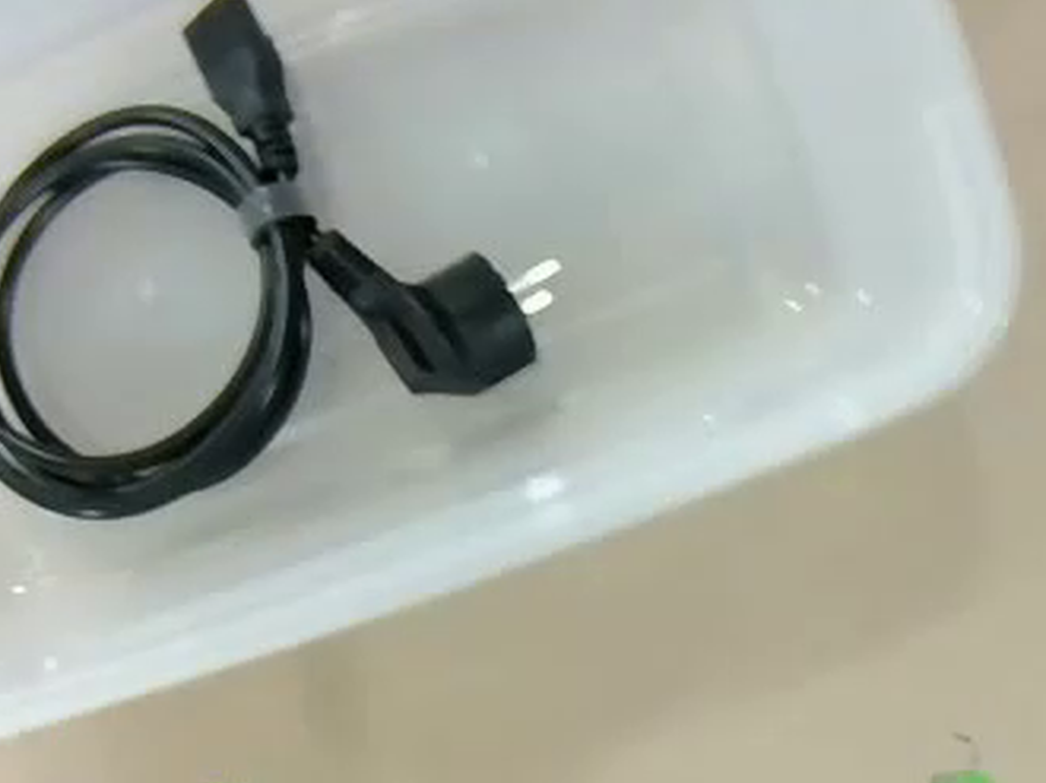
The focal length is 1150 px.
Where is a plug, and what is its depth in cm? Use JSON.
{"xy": [451, 331], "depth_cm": 30.9}
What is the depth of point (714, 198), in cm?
35.2
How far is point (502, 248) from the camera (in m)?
0.35
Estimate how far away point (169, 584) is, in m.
0.36
